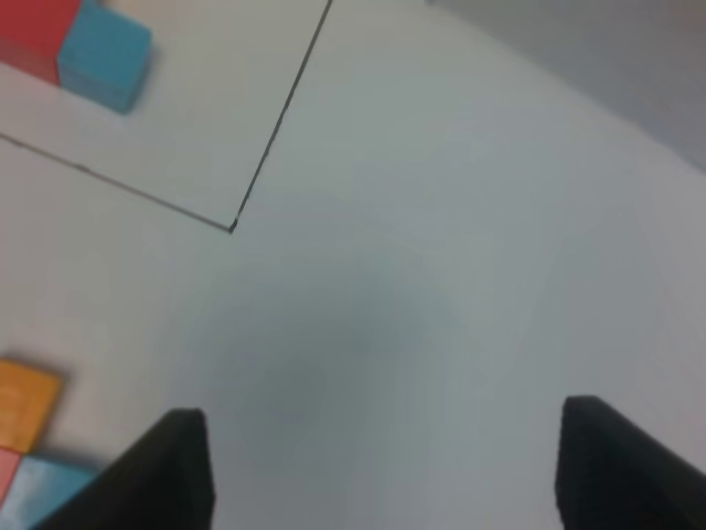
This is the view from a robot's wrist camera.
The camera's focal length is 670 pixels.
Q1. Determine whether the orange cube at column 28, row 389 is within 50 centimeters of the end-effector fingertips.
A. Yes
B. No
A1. A. Yes

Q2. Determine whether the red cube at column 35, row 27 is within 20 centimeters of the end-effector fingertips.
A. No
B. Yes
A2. A. No

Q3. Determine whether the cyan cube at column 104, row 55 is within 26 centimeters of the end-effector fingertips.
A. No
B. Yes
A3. A. No

